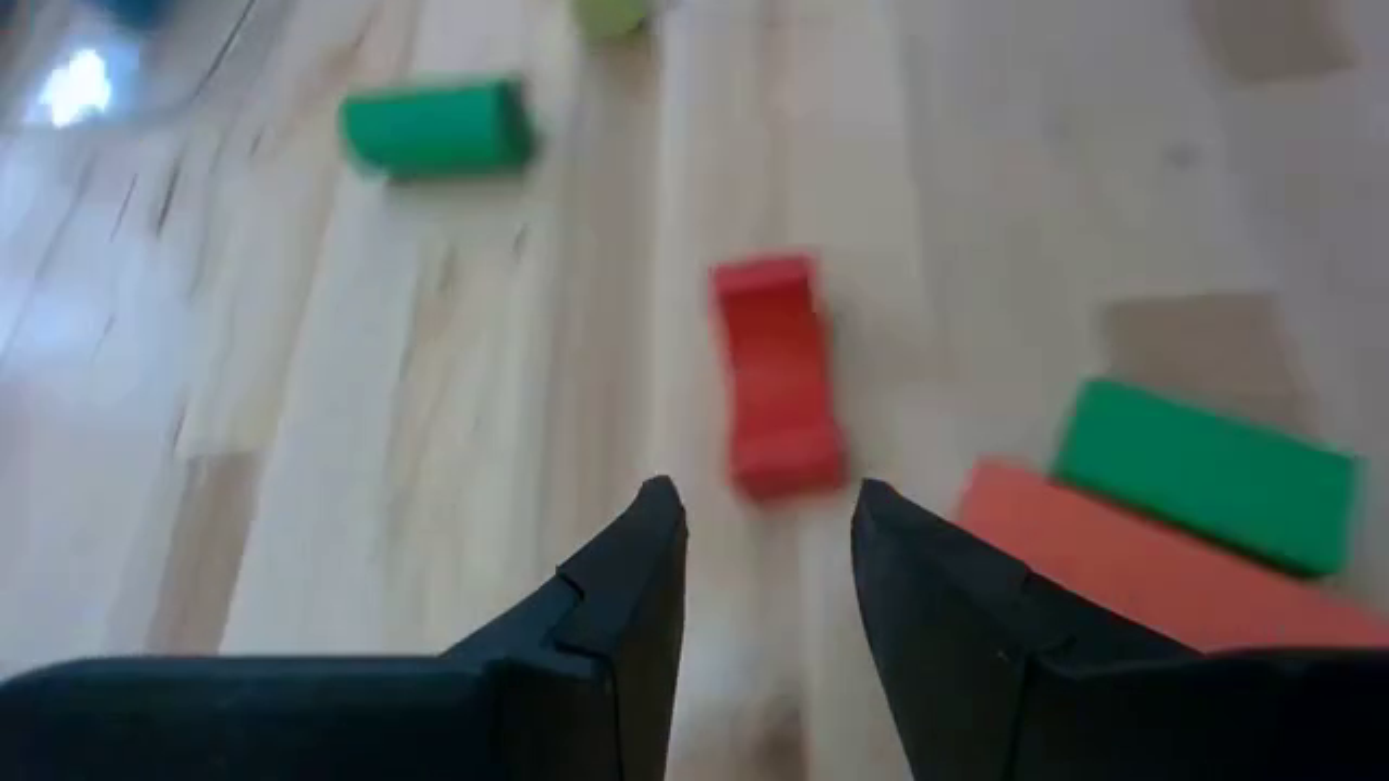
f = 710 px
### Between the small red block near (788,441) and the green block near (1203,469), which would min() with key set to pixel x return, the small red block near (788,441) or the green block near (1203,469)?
the small red block

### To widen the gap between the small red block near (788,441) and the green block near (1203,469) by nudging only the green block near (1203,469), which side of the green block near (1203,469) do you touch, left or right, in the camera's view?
left

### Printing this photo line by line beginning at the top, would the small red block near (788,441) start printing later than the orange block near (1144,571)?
no

